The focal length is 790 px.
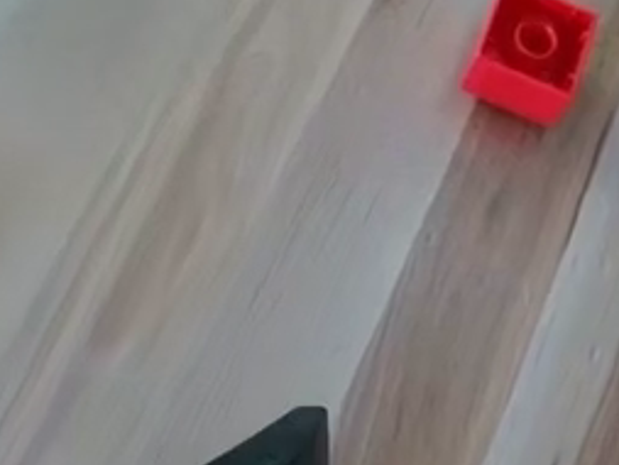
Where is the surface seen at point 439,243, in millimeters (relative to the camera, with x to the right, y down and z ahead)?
(39, 3, 236)

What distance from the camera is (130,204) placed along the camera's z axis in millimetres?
232

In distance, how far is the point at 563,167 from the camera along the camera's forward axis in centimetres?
24.8

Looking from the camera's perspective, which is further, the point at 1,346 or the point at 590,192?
the point at 590,192

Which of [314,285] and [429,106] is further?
[429,106]

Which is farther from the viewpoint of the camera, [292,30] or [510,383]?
[292,30]

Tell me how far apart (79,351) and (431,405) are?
3.80 inches

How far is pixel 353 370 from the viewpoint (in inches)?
8.74

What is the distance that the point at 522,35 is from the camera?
0.793ft

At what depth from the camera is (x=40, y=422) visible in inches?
8.33

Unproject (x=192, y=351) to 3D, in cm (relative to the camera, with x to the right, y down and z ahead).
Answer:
(-3.1, 3.3, 22.0)

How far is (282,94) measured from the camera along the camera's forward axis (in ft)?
0.811

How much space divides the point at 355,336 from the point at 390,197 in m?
0.044

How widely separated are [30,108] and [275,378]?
0.335 feet

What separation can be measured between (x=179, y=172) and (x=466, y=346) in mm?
96

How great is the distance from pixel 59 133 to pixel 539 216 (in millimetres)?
142

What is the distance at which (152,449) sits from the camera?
0.211 metres

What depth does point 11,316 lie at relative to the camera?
22.0 cm

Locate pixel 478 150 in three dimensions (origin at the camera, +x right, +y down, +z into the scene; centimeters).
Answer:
(5.3, -2.6, 24.7)

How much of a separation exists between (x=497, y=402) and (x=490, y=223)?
0.055m

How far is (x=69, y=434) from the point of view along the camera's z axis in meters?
0.211
